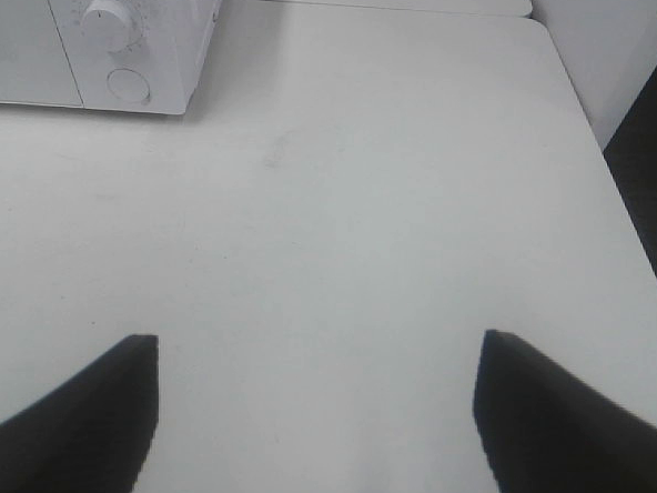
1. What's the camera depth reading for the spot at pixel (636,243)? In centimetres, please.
It's about 46.8 centimetres away.
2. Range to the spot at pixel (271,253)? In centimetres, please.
The camera is 43.5 centimetres from the spot at pixel (271,253).
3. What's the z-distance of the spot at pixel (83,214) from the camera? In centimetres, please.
I'd say 44.8 centimetres.
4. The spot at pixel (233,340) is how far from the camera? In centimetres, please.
Roughly 38.8 centimetres.
